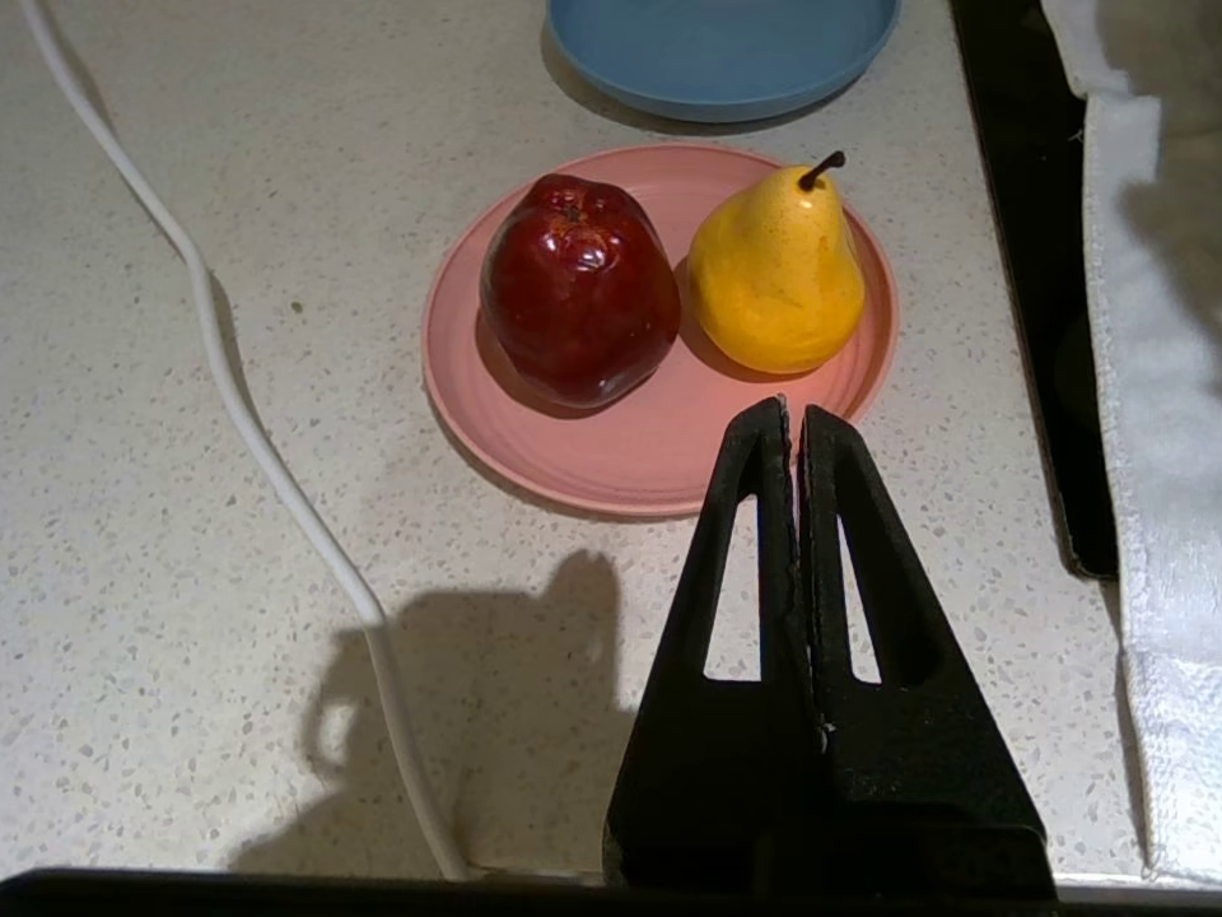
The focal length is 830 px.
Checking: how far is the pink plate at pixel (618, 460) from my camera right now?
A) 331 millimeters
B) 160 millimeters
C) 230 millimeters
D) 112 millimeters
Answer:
A
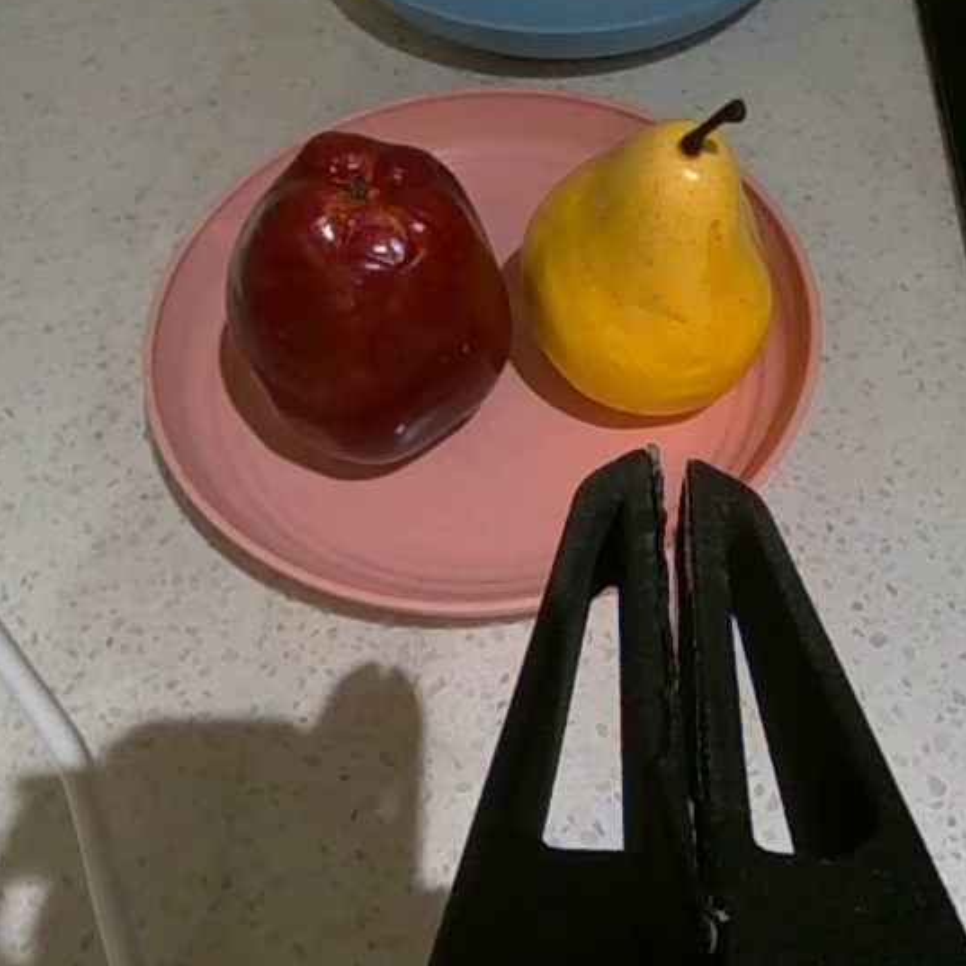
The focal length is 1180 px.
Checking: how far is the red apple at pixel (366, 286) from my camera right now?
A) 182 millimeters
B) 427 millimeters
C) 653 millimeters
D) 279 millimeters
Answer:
D
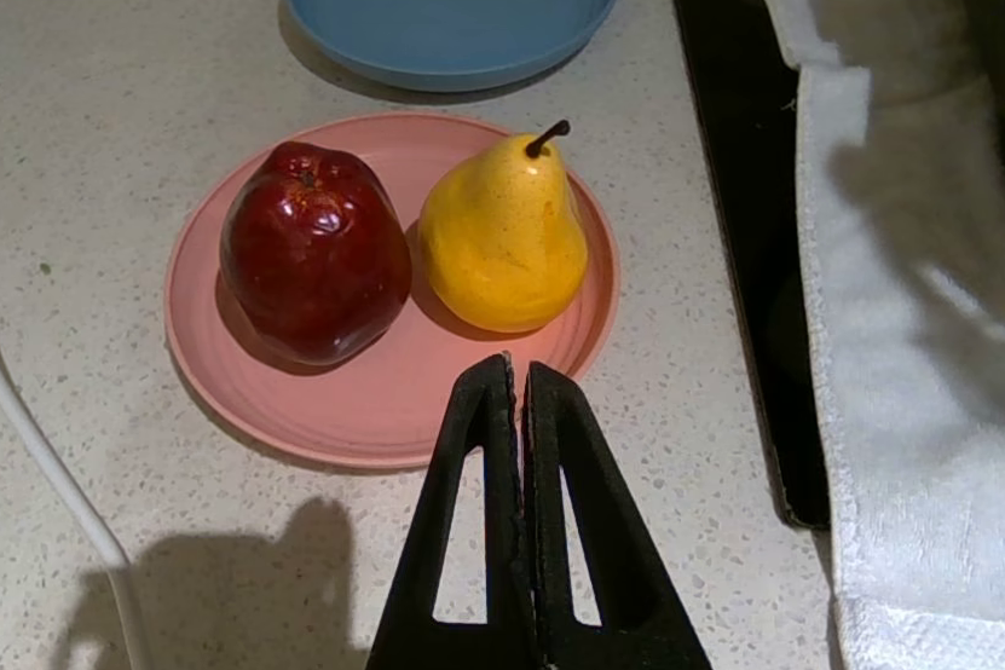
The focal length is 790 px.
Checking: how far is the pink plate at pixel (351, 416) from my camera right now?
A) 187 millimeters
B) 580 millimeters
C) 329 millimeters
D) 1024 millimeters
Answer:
C
